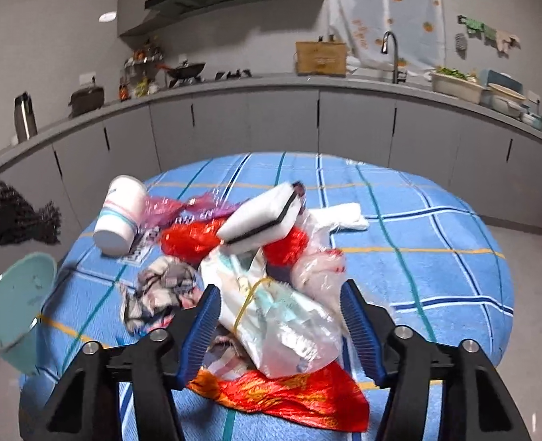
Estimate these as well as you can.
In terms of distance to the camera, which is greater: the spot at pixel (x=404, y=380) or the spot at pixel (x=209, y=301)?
The spot at pixel (x=209, y=301)
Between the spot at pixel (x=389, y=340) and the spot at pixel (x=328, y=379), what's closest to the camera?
The spot at pixel (x=389, y=340)
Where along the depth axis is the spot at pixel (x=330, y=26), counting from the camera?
1372 mm
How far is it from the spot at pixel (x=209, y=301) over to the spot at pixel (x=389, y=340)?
72 mm
